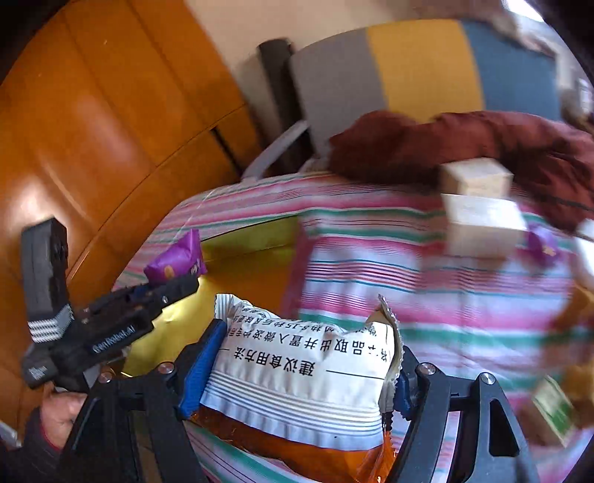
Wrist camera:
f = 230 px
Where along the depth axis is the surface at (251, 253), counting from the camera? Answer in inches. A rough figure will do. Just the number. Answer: 13
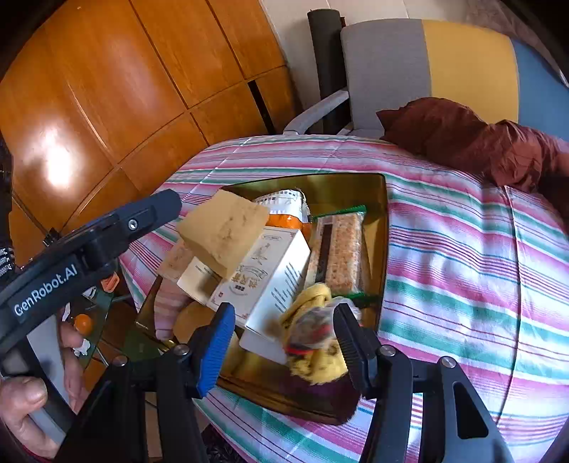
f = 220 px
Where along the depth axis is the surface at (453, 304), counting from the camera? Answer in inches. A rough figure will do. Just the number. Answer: 7
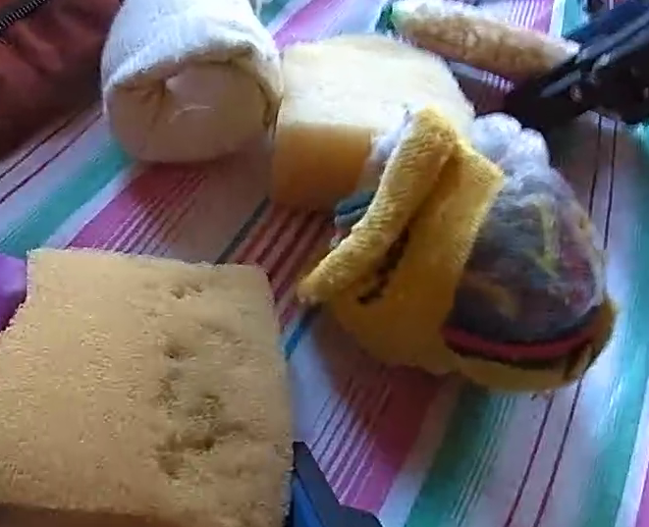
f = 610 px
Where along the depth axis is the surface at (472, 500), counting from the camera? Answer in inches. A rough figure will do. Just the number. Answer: 5
